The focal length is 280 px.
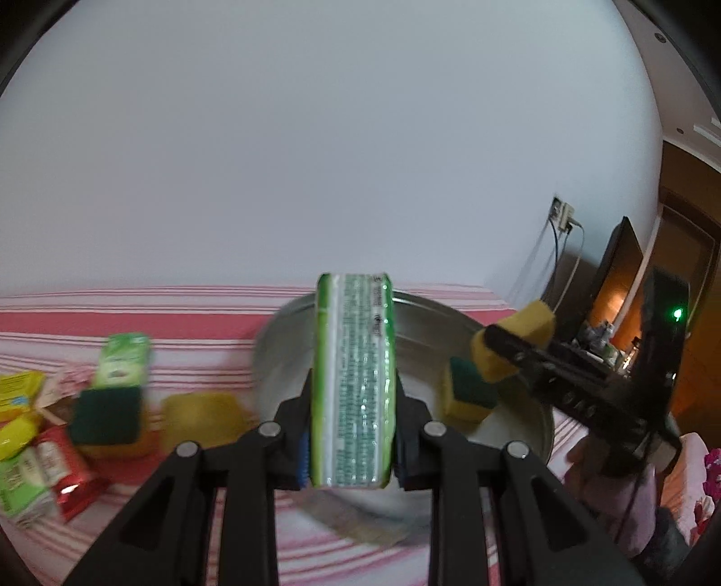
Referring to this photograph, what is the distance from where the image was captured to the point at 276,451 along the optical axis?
0.227 ft

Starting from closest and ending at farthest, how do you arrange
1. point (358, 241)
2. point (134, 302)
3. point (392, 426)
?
point (392, 426)
point (134, 302)
point (358, 241)

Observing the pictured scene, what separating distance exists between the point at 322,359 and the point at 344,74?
1.367 ft

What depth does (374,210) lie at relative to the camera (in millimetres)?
449

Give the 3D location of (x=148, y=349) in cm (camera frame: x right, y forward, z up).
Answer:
(-23.1, 24.1, -5.3)

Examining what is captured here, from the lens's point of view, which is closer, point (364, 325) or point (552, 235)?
point (364, 325)

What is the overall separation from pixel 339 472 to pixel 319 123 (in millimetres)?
416

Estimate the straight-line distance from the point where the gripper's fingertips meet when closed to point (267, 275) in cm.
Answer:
36.0

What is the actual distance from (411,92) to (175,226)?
42.8cm

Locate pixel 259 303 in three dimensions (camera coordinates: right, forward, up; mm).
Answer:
(-149, 413, -2)

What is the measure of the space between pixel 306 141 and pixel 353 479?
1.341 ft

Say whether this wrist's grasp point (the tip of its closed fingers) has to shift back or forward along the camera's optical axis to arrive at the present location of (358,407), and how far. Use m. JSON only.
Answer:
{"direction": "back", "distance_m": 0.045}

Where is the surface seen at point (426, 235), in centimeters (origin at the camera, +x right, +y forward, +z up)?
(13.9, 51.3, 12.8)

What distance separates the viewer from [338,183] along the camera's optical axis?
0.404 meters

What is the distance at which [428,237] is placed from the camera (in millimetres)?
518

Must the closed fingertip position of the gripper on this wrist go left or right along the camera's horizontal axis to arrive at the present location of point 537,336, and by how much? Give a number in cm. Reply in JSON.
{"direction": "right", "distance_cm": 13.0}

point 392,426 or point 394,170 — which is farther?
point 394,170

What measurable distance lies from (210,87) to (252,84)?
61 mm

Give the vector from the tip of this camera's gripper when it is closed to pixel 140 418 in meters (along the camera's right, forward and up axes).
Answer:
(-0.182, 0.035, -0.065)

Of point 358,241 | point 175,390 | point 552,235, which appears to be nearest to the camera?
point 175,390

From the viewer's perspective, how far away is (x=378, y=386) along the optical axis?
0.088 m

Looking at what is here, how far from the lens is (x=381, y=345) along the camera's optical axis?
0.094m

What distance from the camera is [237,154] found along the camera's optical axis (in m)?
0.328

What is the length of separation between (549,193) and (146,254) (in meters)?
0.910

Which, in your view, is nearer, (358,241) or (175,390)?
(175,390)

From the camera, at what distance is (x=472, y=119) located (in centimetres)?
39.4

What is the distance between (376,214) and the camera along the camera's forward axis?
456 mm
